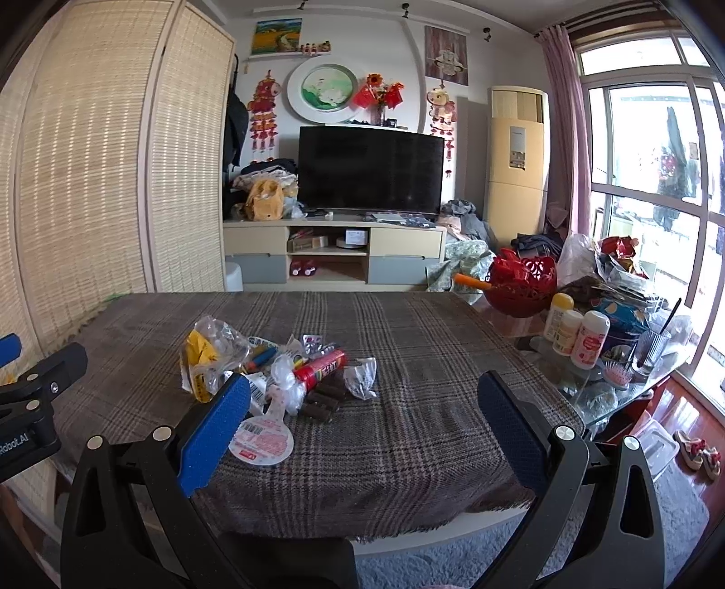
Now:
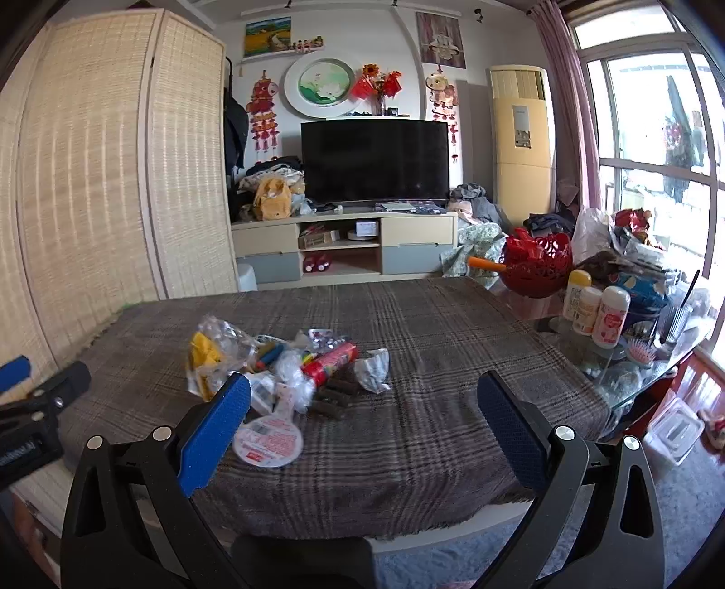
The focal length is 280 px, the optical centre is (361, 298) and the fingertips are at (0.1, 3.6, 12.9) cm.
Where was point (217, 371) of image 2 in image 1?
[212, 370]
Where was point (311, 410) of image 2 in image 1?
[301, 412]
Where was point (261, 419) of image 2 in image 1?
[253, 419]
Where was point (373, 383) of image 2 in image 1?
[361, 390]
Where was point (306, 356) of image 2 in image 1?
[298, 360]
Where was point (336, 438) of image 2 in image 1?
[325, 440]
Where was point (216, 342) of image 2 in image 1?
[211, 341]
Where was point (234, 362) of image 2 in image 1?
[230, 362]
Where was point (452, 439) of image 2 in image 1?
[435, 446]
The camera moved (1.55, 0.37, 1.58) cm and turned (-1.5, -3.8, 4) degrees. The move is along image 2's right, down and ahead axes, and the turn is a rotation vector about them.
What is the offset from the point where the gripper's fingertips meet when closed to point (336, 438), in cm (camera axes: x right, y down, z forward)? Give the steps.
In image 1: (325, 440)
Lens distortion: too large to triangulate
Depth by eye ≈ 26.9 cm
Right of the camera ≈ -2.6 cm
Down from the camera ≈ 14.9 cm
Offset = (right, down, depth) - fingertips = (-2.6, 14.9, 26.9) - (0.1, 3.6, 12.9) = (-2.7, 11.3, 14.0) cm
Would the fingertips close on that exact spot? no
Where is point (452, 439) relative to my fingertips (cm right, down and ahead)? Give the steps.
In image 1: (435, 446)
Lens distortion: too large to triangulate
Depth by eye ≈ 25.5 cm
Right of the camera ≈ 9.5 cm
Down from the camera ≈ 14.8 cm
Offset = (right, down, depth) - fingertips = (9.5, 14.8, 25.5) - (0.1, 3.6, 12.9) = (9.4, 11.2, 12.6) cm
Would the fingertips close on that exact spot? no
